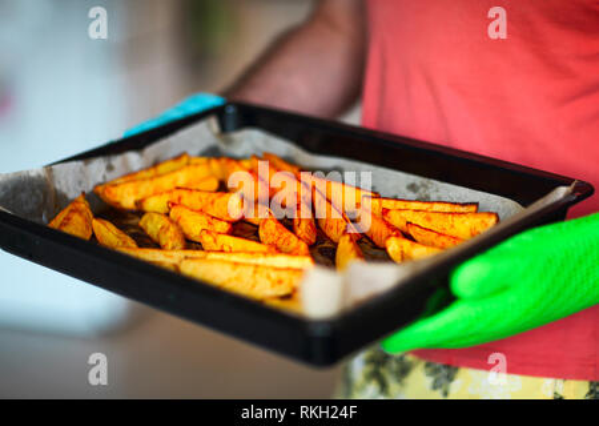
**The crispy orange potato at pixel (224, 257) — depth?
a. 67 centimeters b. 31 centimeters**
a. 67 centimeters

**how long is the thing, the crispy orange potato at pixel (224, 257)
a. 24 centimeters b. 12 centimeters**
b. 12 centimeters

